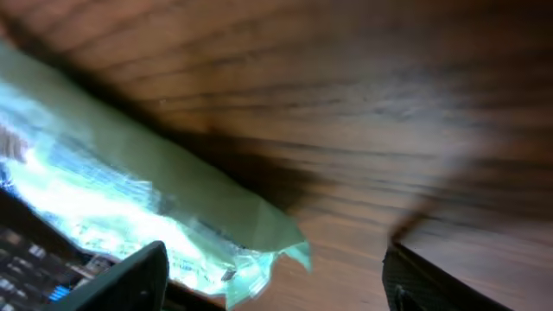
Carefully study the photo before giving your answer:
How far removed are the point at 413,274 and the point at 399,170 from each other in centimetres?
2.8

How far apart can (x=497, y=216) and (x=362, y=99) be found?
48 millimetres

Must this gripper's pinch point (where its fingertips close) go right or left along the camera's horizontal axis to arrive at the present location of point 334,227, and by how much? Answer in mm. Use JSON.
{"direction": "right", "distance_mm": 24}

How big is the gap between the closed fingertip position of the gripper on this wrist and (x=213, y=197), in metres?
0.029

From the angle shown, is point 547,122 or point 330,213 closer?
point 547,122

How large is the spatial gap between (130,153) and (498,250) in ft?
0.386

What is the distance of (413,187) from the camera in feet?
0.250

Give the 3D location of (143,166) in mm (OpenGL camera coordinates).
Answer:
(-44, -4, -93)

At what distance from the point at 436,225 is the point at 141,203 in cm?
9.5

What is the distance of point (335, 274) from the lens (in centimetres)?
14.3

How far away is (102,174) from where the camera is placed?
0.093 m

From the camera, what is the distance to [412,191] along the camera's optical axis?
7.7 centimetres

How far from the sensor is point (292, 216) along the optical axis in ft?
0.381

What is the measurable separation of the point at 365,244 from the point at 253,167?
0.053m

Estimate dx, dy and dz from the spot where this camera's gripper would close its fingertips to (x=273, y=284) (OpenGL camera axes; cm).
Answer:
(0.0, -6.1, -11.1)

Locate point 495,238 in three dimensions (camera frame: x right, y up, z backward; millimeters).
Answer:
(62, -23, -77)

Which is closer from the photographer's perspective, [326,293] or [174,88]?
[174,88]

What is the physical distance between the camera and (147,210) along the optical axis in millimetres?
95

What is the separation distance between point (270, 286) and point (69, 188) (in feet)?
0.520

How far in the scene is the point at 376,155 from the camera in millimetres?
73

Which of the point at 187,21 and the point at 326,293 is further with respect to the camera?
the point at 326,293

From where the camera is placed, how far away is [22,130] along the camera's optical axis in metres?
0.095

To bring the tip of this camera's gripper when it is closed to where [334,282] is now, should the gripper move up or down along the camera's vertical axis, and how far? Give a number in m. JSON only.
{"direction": "down", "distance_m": 0.035}

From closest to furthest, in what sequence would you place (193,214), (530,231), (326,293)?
(530,231), (193,214), (326,293)

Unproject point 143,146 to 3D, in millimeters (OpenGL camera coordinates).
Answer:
(-46, 3, -97)

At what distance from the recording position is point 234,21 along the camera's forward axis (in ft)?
0.202

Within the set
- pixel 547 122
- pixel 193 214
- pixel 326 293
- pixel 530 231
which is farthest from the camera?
pixel 326 293
